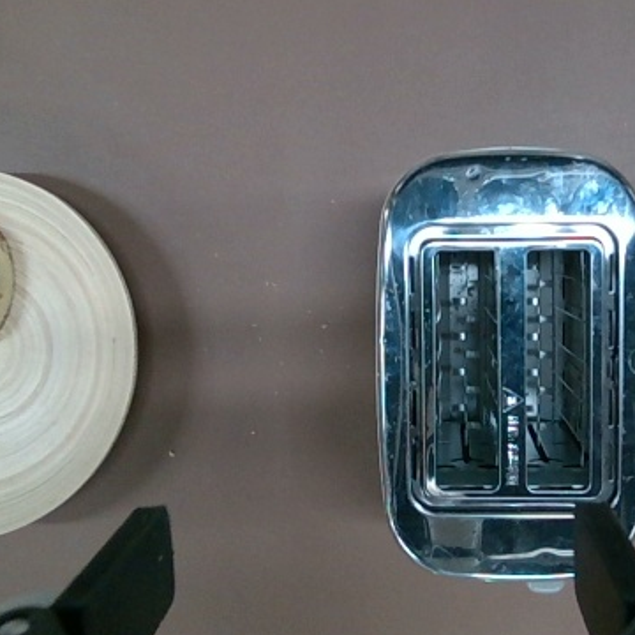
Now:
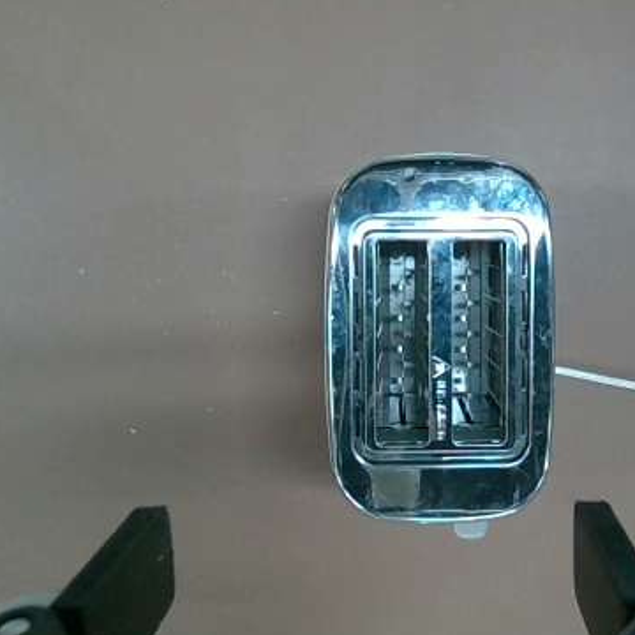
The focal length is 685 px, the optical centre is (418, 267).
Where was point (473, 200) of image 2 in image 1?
[551, 202]
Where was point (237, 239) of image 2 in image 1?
[280, 245]
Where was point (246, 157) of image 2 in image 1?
[289, 155]
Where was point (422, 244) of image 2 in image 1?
[489, 253]
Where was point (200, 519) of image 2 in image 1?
[242, 552]
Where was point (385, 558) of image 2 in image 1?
[445, 599]
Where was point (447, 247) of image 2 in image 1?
[519, 259]
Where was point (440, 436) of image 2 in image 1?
[511, 481]
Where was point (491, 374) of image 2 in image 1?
[566, 399]
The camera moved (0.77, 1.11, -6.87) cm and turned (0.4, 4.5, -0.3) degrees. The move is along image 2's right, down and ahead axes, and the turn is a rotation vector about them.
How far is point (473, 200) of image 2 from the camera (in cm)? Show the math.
In image 1: (551, 202)
Lens distortion: small
Corrected for the turn = (551, 202) rotated by (-0.4, -4.5, 0.3) degrees = (496, 208)
Parallax in x = 496 - 473 = 23 px
Pixels from centre = 496 - 418 = 78 px
Depth = (focal length · move right - pixels from centre · move ahead) / parallax = (685 · 0.77 - 78 · (-6.87)) / 23 = (527.45 - (-535.86)) / 23 = 1063.31 / 23 = 46.2 cm
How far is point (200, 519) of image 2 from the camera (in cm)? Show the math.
In image 1: (242, 552)
Lens distortion: small
Corrected for the turn = (242, 552) rotated by (-0.4, -4.5, 0.3) degrees = (181, 563)
Parallax in y = 563 - 519 = 44 px
Pixels from centre = 563 - 267 = 296 px
Depth = (focal length · move down - pixels from centre · move ahead) / parallax = (685 · 1.11 - 296 · (-6.87)) / 44 = (760.35 - (-2033.52)) / 44 = 2793.87 / 44 = 63.5 cm
